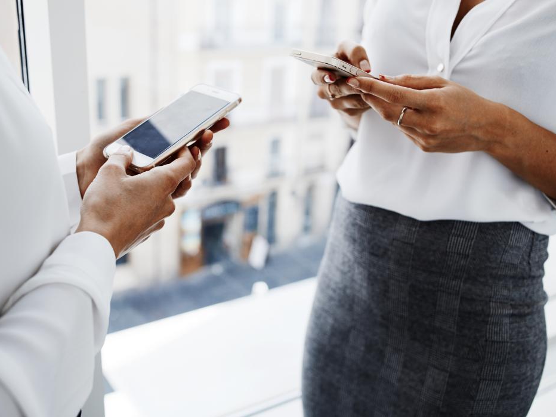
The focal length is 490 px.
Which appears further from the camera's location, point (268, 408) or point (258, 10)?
point (258, 10)

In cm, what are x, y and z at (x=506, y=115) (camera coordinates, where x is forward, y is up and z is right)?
(64, 12, 30)

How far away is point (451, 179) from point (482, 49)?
0.61 ft

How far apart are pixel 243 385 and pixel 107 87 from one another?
5.65 feet

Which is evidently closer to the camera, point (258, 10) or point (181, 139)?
point (181, 139)

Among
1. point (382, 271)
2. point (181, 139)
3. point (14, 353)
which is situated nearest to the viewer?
point (14, 353)

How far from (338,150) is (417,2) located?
2648 millimetres

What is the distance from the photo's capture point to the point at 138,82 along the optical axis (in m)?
2.61

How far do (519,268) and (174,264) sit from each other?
88.9 inches

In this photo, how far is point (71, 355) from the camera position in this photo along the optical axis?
0.39m

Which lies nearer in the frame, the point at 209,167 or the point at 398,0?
the point at 398,0

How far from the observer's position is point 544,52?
2.13ft

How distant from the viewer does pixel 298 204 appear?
3238mm

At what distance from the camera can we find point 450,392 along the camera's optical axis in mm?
746

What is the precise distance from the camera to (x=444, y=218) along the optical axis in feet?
2.34

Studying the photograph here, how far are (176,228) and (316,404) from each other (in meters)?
2.04

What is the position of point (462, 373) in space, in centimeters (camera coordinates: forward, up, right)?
(73, -25, 28)

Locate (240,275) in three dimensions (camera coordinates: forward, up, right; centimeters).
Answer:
(286, -39, -22)

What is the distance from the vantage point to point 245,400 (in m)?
1.32

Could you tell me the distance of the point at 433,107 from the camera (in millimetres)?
612

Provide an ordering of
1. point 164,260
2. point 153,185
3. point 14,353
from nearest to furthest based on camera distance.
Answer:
point 14,353, point 153,185, point 164,260

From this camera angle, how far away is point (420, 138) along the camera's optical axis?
0.65 metres

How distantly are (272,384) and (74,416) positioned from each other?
3.37ft
